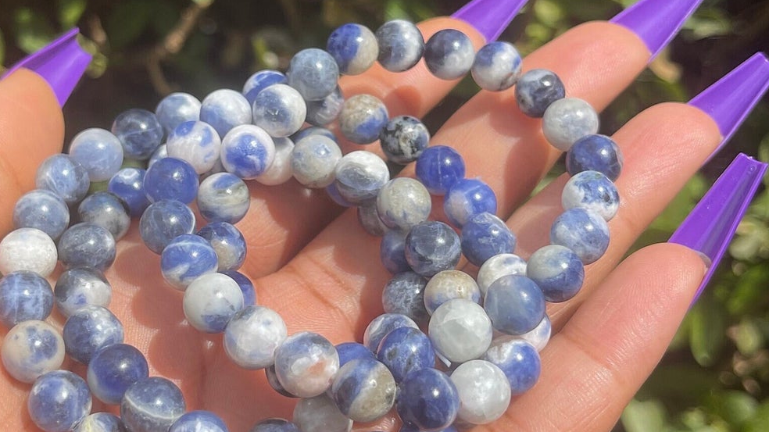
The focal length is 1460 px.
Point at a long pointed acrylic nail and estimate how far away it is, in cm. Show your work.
Pixel: (720, 214)
Opposite edges: (692, 300), (752, 157)
Size in the image = √((752 − 692)² + (300 − 157)²) = 155 px
True size ≈ 2.4 cm
Distance = focal length × true size / size in the image = 1460 × 2.4 / 155 = 22.6 cm
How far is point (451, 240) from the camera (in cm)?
21.9
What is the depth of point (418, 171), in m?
0.230
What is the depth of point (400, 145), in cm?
23.2
